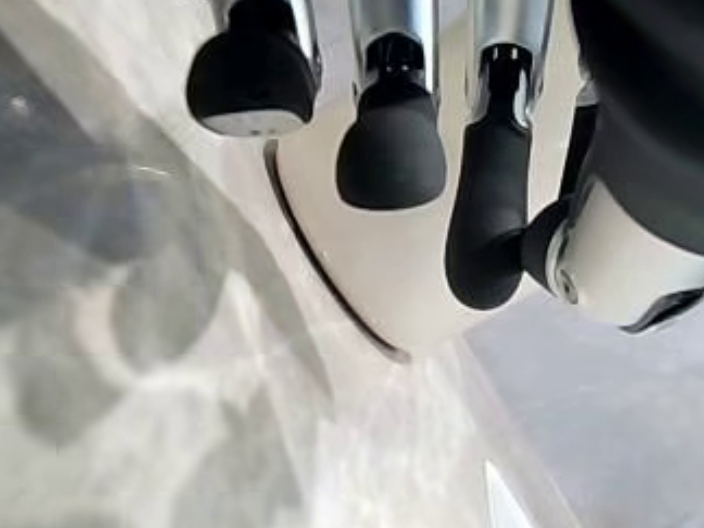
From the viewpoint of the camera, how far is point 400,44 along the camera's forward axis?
0.139 metres

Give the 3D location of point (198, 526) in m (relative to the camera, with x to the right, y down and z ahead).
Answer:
(-0.019, 0.033, 0.093)

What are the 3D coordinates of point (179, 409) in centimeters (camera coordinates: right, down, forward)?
(-2.3, 2.0, 10.2)

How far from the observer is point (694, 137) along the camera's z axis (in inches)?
2.20

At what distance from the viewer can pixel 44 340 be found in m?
0.085

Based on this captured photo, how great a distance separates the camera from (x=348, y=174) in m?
0.136

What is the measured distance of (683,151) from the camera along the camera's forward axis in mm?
58

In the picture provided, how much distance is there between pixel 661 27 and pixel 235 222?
0.390ft

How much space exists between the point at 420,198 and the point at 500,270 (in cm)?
2.2

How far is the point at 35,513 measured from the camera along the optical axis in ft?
0.240

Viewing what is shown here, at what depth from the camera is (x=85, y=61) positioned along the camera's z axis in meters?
0.127

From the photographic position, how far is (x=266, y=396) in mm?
127

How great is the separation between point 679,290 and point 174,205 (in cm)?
9.1

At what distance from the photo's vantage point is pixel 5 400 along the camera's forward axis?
0.077 m

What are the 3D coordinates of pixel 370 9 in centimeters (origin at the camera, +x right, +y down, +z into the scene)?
(0.4, -5.1, 13.6)

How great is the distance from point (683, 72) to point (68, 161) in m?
0.088

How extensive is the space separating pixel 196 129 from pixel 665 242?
0.118m

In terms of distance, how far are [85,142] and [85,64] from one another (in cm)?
2.0
